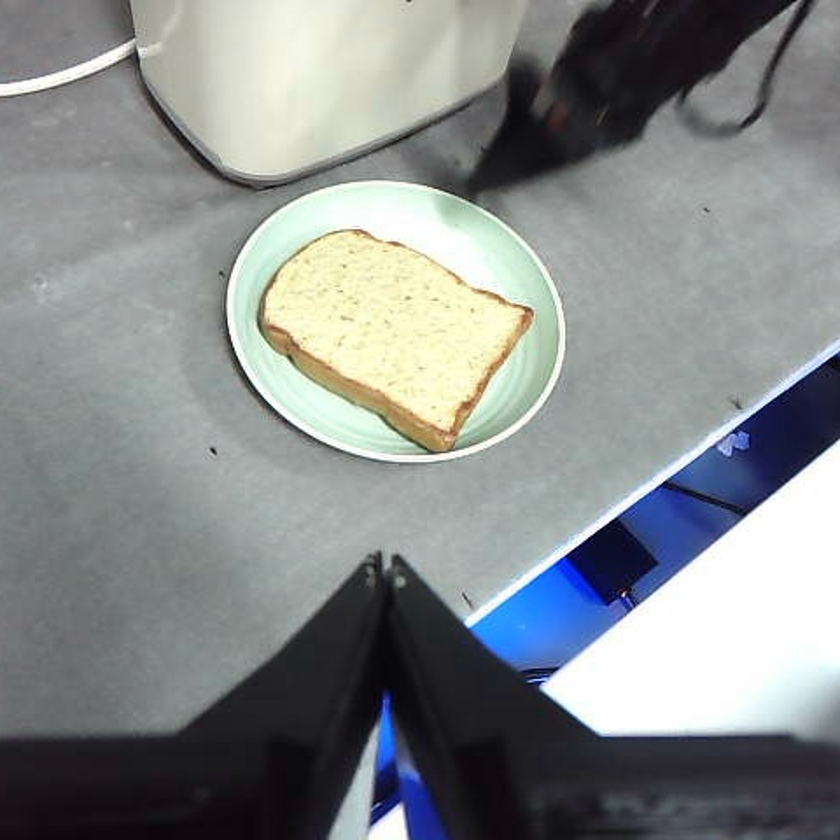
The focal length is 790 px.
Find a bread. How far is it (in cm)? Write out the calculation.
Position in the image: (392, 335)
Opposite edges: (287, 262), (485, 384)
Size in pixels = sqrt((485 - 287)^2 + (384 - 262)^2) = 233 px
True size ≈ 13.9 cm
Distance = focal length * true size / size in pixels = 790 * 13.9 / 233 = 47.1 cm
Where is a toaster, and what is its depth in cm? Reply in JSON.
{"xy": [321, 72], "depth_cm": 45.2}
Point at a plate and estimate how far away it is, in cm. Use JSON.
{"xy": [511, 282], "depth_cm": 50.4}
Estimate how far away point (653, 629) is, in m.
0.423
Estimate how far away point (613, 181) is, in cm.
57.1
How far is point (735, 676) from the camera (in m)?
0.414
